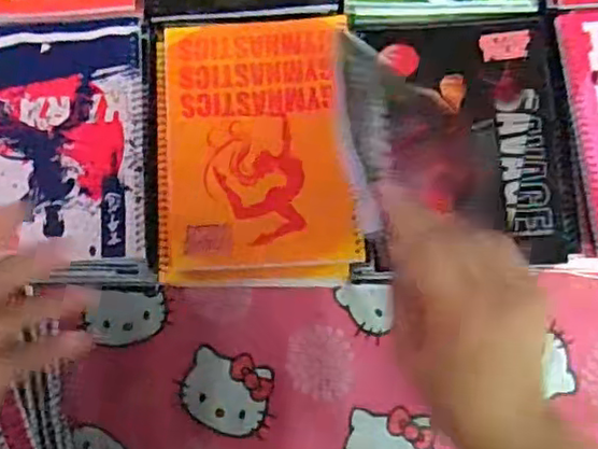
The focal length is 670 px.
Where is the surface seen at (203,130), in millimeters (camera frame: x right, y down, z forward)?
(-79, -75, 532)

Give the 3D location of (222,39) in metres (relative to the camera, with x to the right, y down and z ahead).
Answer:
(-0.065, -0.150, 0.544)

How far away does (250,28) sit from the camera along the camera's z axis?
0.55 metres

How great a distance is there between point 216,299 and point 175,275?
0.367 ft

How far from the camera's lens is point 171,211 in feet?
1.69

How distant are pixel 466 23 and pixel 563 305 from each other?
0.27m

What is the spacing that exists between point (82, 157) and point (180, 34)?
12.8 centimetres

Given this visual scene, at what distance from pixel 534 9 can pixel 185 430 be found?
18.19 inches

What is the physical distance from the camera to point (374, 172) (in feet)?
1.30

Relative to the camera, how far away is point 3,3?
53.9 centimetres

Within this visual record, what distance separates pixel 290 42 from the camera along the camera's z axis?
0.54 metres

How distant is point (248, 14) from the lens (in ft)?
1.81

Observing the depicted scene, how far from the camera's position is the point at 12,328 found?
0.32 meters

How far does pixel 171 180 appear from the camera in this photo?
0.52 meters

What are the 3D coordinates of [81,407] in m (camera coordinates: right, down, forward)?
(-0.201, 0.168, 0.587)

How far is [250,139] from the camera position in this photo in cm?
53.3

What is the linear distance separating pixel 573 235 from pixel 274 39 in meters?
0.28
